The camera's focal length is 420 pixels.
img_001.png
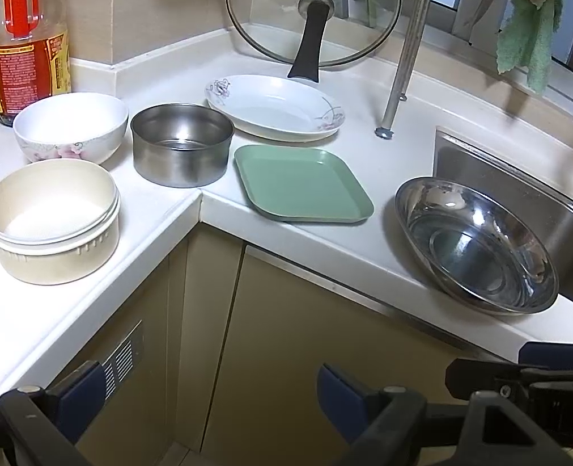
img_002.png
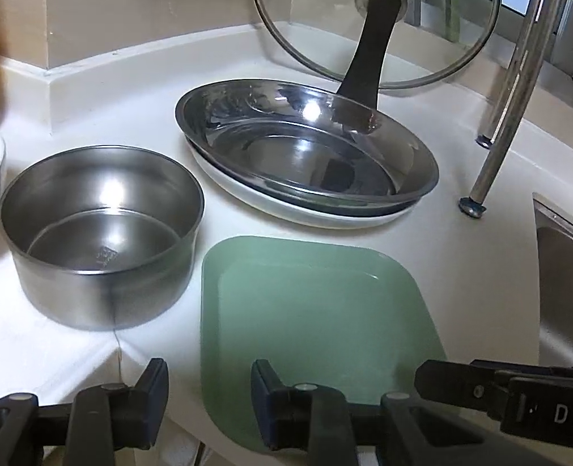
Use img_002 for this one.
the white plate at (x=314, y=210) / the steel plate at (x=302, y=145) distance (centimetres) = 13.6
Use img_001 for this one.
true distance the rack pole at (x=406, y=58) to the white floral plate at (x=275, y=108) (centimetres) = 21.8
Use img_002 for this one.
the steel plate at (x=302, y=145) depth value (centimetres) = 38.7
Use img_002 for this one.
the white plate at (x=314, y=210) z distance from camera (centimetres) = 26.8
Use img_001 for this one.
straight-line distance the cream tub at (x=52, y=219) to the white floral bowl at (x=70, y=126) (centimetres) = 13.5
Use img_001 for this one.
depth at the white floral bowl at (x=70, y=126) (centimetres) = 42.7
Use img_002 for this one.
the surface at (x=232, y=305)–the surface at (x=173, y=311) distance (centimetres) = 3.3
